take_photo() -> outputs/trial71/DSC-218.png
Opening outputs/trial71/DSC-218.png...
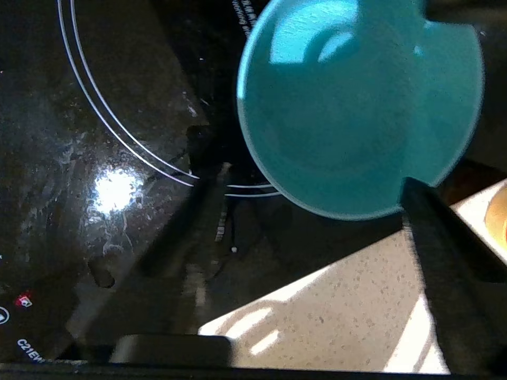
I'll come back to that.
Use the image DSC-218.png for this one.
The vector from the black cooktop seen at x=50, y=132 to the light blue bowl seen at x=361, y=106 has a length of 17.5 cm.
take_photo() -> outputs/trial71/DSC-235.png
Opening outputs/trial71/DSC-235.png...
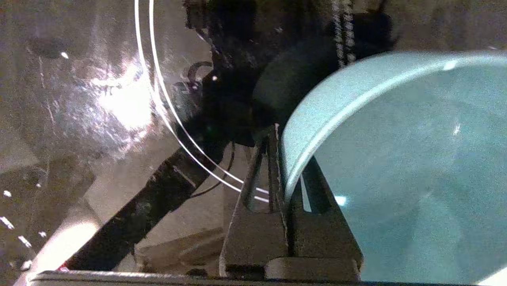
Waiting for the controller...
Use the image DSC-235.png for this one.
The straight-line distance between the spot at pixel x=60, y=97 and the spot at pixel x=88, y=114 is 1.3 cm.
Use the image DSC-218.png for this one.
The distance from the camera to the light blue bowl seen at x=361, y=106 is 20.0 cm.
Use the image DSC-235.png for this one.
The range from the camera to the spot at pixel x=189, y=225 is 16.0 cm.
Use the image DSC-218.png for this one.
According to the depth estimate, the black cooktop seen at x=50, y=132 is 19.5 cm from the camera.
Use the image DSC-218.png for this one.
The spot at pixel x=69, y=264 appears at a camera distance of 21.7 cm.
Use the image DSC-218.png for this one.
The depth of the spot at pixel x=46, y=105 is 19.1 cm.
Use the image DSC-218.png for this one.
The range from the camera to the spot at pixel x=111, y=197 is 20.9 cm.
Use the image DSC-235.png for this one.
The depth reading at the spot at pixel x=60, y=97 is 11.6 cm.
